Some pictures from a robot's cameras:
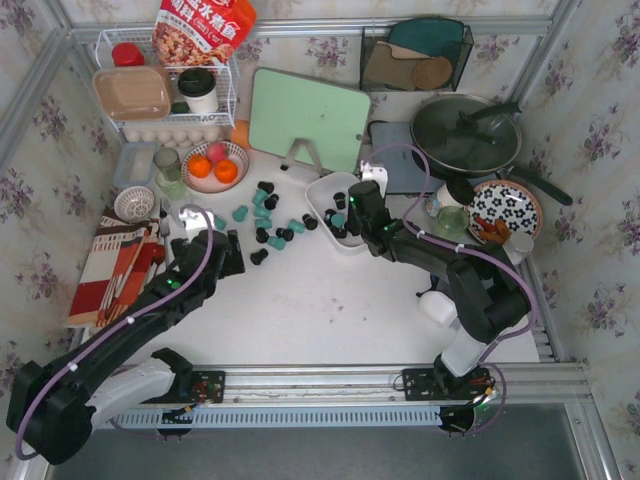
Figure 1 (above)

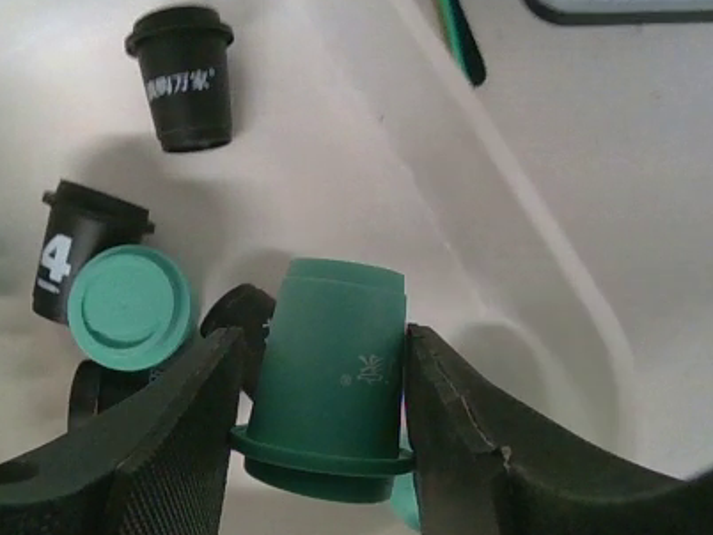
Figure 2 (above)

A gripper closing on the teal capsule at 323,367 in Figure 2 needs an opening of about 2.8 centimetres.
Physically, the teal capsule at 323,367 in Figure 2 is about 4.5 centimetres in length.
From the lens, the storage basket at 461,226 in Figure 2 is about 23.0 centimetres away.
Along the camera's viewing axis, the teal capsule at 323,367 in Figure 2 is 12.9 centimetres out.
